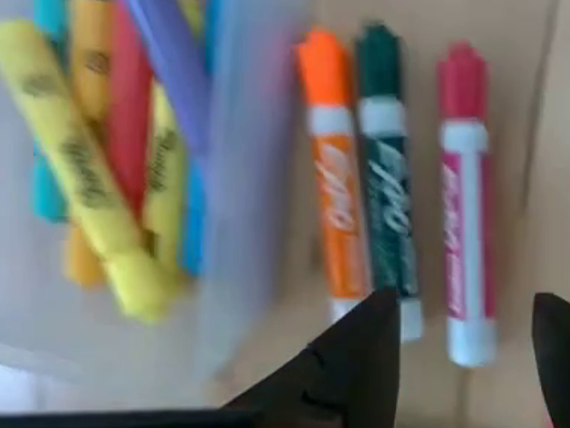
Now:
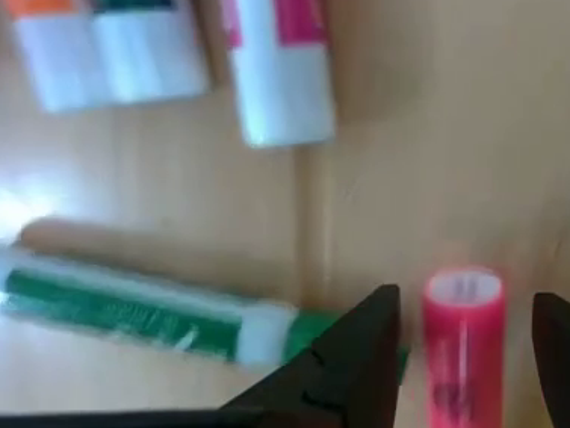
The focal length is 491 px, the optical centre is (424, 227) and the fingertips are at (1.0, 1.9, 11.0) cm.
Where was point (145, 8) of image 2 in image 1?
[410, 300]
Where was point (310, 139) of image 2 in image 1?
[484, 363]
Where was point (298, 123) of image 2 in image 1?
[481, 356]
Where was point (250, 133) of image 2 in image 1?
[458, 361]
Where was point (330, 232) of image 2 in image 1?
[477, 402]
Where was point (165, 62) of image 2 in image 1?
[416, 325]
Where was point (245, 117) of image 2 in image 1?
[453, 350]
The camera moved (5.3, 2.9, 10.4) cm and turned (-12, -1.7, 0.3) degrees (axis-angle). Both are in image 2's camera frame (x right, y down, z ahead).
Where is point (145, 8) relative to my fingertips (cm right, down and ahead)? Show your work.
In image 1: (410, 300)
Lens distortion: small
Without the rotation = (410, 300) rotated by (12, 1.7, -0.3) degrees = (425, 197)
Parallax in x = 425 − 145 = 280 px
Pixels from centre = 425 − 424 = 1 px
Depth = (focal length × move right − pixels from centre × move ahead) / parallax = (491 × 5.3 − 1 × 10.4) / 280 = (2602.3 − 10.4) / 280 = 2591.9 / 280 = 9.3 cm
Right of the camera = (x − centre x) × depth / focal length = (145 − 424) × 9.3 / 491 = -5.3 cm
Down from the camera = (y − centre y) × depth / focal length = (8 − 227) × 9.3 / 491 = -4.1 cm
From the fingertips = (right, down, depth) − fingertips = (-5.3, -4.1, 9.3) − (1.0, 1.9, 11.0) = (-6.3, -6.0, -1.7) cm
Between the fingers? no
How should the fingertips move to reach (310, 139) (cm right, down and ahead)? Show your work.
In image 1: (484, 363)
Lens distortion: small
Without the rotation = (484, 363) rotated by (12, 1.7, -0.3) degrees = (497, 257)
Parallax in x = 497 − 310 = 187 px
Pixels from centre = 497 − 424 = 73 px
Depth = (focal length × move right − pixels from centre × move ahead) / parallax = (491 × 5.3 − 73 × 10.4) / 187 = (2602.3 − 759.2) / 187 = 1843.1 / 187 = 9.9 cm
Right of the camera = (x − centre x) × depth / focal length = (310 − 424) × 9.9 / 491 = -2.3 cm
Down from the camera = (y − centre y) × depth / focal length = (139 − 227) × 9.9 / 491 = -1.8 cm
From the fingertips = (right, down, depth) − fingertips = (-2.3, -1.8, 9.9) − (1.0, 1.9, 11.0) = (-3.3, -3.7, -1.1) cm
Between the fingers? no
